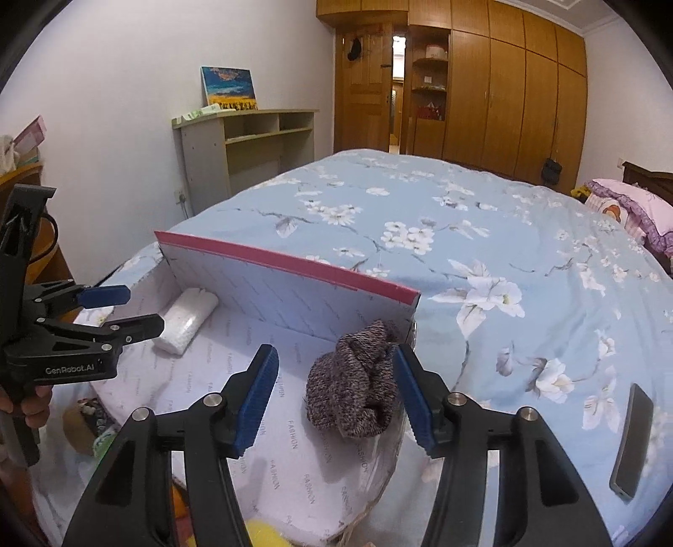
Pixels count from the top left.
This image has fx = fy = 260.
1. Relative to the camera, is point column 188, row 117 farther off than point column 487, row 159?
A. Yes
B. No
B
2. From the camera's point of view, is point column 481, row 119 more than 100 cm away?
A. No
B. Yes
B
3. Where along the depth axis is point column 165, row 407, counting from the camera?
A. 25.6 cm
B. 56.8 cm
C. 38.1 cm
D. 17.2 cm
D
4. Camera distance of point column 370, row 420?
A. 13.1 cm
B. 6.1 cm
A
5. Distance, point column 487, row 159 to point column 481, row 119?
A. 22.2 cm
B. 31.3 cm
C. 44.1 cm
C
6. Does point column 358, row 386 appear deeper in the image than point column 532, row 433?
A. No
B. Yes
B
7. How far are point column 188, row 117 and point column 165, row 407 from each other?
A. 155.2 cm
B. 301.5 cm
A
